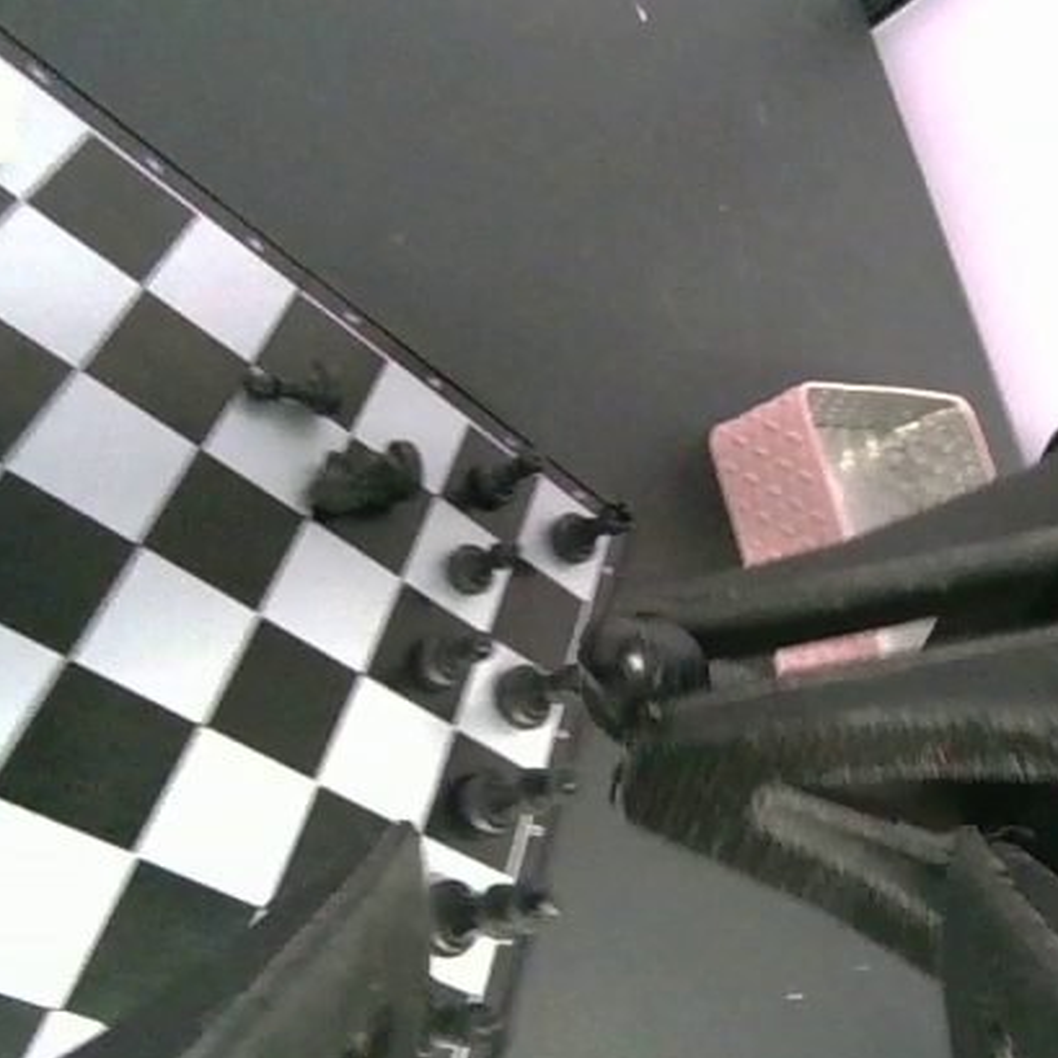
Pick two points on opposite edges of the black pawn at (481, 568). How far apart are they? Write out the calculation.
Real span ≈ 2.0 cm
Endpoints: (447, 573), (517, 564)
Span in the image = sqrt((517 - 447)^2 + (573 - 564)^2) = 71 px
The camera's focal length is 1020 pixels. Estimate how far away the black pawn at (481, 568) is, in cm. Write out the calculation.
Distance from the camera = focal length * real span / span in the image = 1020 * 2.0 / 71 = 28.7 cm
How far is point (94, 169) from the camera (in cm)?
25.9
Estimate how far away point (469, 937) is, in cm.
25.4
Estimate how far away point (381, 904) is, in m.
0.081
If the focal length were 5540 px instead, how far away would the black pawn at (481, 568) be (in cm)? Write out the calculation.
Distance from the camera = focal length * real span / span in the image = 5540 * 2.0 / 71 = 156.1 cm
